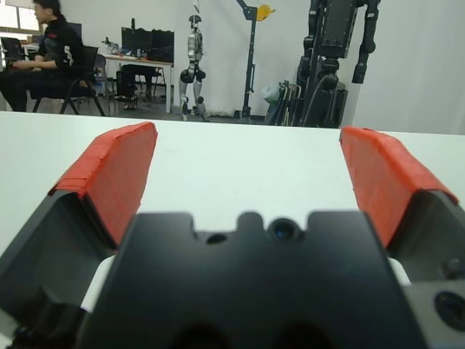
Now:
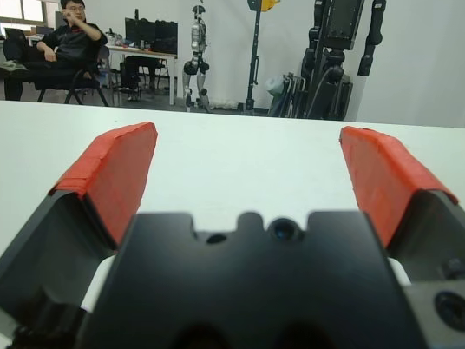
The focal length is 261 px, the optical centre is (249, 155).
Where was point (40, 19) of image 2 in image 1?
[36, 28]
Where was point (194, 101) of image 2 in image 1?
[191, 108]
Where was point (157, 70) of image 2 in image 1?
[153, 79]
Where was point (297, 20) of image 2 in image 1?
[292, 29]
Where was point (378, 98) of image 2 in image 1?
[373, 105]
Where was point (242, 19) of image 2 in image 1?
[238, 28]
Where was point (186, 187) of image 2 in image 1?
[184, 194]
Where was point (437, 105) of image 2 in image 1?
[431, 111]
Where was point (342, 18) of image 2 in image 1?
[336, 27]
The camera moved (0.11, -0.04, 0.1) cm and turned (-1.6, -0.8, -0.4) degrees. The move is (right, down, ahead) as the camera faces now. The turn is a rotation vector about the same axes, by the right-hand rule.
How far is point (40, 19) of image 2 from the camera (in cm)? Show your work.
Same point in image 1: (36, 28)
Lens distortion: small
With the camera's turn undone = (36, 28) rotated by (1.6, 0.8, 0.4) degrees = (40, 19)
Disparity in x = 40 − 40 = 0 px, too small to triangulate
Depth by eye ≈ 384.4 cm
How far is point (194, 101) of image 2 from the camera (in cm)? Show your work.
Same point in image 1: (191, 108)
Lens distortion: small
With the camera's turn undone = (191, 108) rotated by (1.6, 0.8, 0.4) degrees = (195, 100)
Disparity in x = 195 − 194 = 1 px, too small to triangulate
Depth by eye ≈ 258.8 cm
